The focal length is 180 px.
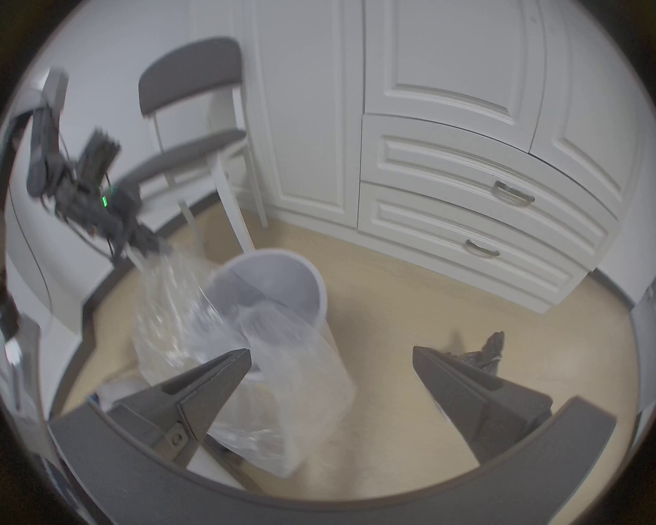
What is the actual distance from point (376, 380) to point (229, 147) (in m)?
0.61

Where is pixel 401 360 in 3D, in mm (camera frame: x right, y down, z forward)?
(183, 240, 386)

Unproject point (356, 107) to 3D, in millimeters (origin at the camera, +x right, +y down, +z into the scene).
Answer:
(71, -387, 351)

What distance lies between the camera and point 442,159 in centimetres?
33.3

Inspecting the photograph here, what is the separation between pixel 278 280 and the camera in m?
0.37

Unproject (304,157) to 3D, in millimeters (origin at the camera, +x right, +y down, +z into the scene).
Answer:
(-76, -347, 529)

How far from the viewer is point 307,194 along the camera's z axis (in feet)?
2.08

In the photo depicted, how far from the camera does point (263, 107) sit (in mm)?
452

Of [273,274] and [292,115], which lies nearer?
[273,274]

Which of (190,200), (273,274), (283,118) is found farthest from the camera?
(190,200)

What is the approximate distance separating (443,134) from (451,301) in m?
0.47

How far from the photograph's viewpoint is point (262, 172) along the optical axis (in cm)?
66.5

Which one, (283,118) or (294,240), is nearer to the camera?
(283,118)

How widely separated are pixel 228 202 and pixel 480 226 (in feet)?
2.03

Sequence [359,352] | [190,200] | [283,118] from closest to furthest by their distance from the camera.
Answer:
[359,352] < [283,118] < [190,200]

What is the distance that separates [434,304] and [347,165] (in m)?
0.49

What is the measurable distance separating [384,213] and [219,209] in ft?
3.33

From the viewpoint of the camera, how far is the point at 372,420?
29.9 cm

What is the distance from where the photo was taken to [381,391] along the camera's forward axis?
1.119 ft

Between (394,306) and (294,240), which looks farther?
(294,240)

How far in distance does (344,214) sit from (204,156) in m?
0.46

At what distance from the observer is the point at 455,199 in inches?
14.77

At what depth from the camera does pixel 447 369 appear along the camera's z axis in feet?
0.20
